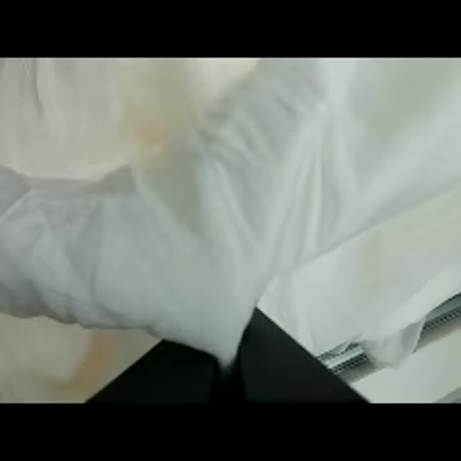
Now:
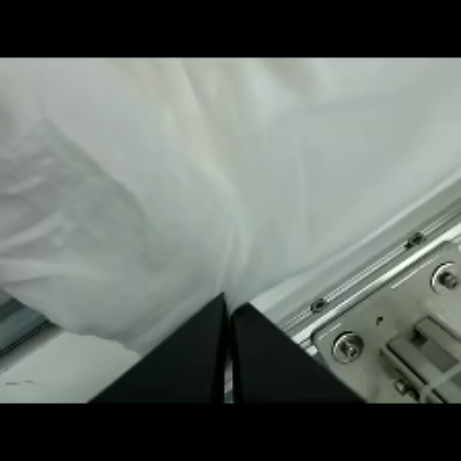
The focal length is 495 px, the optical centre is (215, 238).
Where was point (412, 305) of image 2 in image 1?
out of view
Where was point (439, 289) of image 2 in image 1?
out of view
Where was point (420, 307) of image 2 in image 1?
out of view
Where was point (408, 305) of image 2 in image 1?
out of view
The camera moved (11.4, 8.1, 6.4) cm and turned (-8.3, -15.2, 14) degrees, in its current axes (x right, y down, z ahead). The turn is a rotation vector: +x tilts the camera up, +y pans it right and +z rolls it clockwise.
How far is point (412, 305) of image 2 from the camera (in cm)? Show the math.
In image 1: out of view, so can't triangulate
Depth ≈ 28.5 cm
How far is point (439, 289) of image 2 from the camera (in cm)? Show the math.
In image 1: out of view, so can't triangulate
Depth ≈ 28.4 cm
